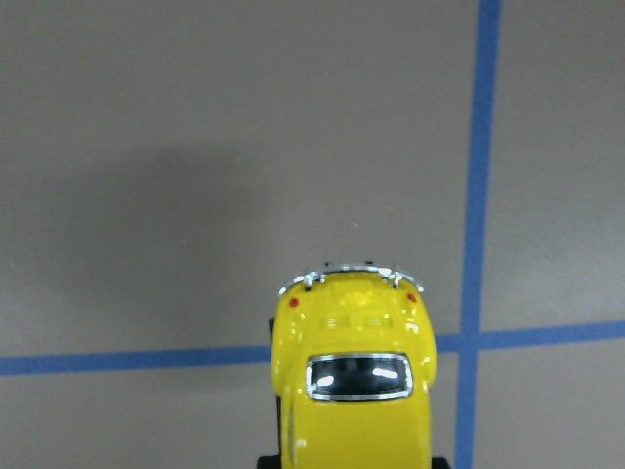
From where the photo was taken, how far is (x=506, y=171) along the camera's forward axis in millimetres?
222

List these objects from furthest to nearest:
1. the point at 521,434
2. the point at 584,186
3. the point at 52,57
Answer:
1. the point at 521,434
2. the point at 584,186
3. the point at 52,57

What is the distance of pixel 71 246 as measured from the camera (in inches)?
8.53

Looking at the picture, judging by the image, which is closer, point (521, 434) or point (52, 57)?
point (52, 57)

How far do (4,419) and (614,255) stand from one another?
325 millimetres

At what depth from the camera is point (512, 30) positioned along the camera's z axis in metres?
0.211

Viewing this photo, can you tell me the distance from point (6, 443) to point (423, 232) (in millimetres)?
240

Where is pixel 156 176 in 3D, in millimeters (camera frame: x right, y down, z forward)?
(-73, -27, 212)

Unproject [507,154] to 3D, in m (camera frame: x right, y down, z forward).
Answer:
(0.095, -0.038, 0.220)

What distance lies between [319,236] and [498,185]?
9.2cm

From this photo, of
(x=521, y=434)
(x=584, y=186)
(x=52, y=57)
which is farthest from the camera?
(x=521, y=434)

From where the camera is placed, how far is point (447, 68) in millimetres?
211

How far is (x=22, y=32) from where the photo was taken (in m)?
0.199

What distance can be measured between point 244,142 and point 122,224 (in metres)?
0.071

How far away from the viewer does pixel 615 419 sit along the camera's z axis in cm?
25.2

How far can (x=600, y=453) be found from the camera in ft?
0.833

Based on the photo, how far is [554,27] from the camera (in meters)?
0.210

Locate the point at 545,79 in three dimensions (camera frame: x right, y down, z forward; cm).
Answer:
(11.1, -7.3, 21.4)

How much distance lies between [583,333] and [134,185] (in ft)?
0.796

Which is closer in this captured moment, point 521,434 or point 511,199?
point 511,199

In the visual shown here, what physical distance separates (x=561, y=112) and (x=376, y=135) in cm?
9.0

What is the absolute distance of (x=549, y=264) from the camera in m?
0.231
